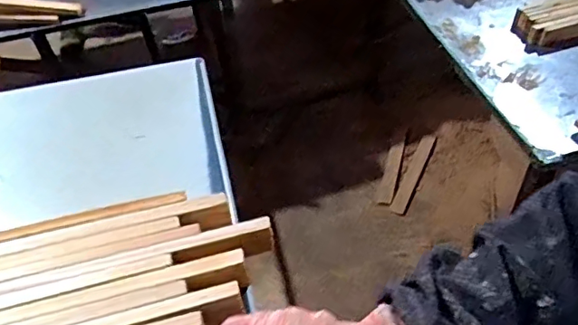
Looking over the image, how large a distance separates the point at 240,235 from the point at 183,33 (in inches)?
81.33

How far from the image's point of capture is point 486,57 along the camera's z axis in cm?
125.1

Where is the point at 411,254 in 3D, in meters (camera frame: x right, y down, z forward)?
(0.388, 0.290, 1.638)

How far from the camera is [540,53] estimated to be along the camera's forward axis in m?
1.270

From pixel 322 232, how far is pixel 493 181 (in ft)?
1.922

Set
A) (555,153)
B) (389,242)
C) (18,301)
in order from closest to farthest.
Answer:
1. (18,301)
2. (555,153)
3. (389,242)

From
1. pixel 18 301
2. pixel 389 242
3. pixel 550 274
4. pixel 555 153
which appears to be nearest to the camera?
pixel 550 274

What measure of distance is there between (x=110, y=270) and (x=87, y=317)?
5.0 centimetres

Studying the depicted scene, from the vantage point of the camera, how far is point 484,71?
1.229 m

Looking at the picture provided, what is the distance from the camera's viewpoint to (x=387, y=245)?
166.8 cm

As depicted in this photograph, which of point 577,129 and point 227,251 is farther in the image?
point 577,129

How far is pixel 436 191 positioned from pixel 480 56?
0.632 m

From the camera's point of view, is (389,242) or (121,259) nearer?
(121,259)

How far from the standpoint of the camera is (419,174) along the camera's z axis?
1.833 meters

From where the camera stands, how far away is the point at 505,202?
1666 millimetres

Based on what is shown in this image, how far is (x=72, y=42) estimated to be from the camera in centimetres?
239.6

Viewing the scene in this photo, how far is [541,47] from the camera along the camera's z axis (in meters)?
1.281

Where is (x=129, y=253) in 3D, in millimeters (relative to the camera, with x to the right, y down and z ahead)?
(-167, 95, 577)

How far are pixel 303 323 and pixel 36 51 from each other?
4.274ft

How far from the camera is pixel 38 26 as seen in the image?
136.2 cm

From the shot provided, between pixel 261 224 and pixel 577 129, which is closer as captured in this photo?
pixel 261 224

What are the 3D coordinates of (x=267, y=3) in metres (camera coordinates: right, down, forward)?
(-0.083, -0.642, 2.075)

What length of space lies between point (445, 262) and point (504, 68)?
0.942m
